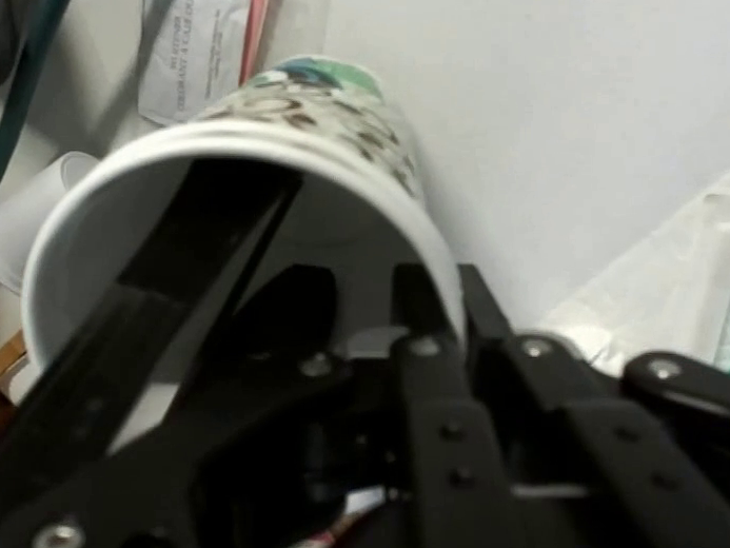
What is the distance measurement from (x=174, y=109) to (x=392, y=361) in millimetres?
189

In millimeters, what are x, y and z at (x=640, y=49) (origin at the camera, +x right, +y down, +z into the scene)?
(80, -66, 233)

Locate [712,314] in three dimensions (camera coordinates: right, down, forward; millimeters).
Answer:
(108, 12, 255)

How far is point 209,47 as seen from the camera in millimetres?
265

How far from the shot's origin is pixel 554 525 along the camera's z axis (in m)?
0.094

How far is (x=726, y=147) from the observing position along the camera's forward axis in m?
0.237

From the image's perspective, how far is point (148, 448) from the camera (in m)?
0.099

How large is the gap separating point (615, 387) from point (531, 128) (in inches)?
5.45

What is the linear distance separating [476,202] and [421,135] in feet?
0.098

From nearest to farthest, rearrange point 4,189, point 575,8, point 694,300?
point 575,8 → point 694,300 → point 4,189

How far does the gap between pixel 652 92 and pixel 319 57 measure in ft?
0.342

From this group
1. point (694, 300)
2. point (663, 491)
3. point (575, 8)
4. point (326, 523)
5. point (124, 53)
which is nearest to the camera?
point (663, 491)

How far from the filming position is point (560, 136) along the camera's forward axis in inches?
9.85

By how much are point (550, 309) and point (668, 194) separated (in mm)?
55

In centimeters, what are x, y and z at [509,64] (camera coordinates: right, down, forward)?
(4.5, -6.6, 24.6)

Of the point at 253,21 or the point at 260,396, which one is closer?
the point at 260,396

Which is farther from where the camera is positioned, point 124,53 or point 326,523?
point 124,53

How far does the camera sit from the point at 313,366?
0.120 meters

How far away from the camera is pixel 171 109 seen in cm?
28.2

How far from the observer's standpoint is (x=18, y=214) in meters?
0.281

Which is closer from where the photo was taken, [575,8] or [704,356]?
[575,8]

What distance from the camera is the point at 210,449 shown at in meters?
0.099
